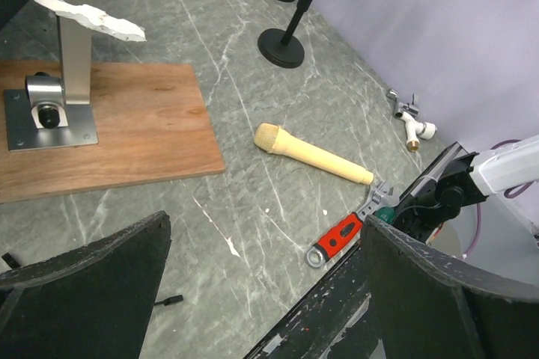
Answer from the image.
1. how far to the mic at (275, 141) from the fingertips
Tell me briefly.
The straight-line distance between the gripper tips and the mic at (275, 141) is 39.6 cm.
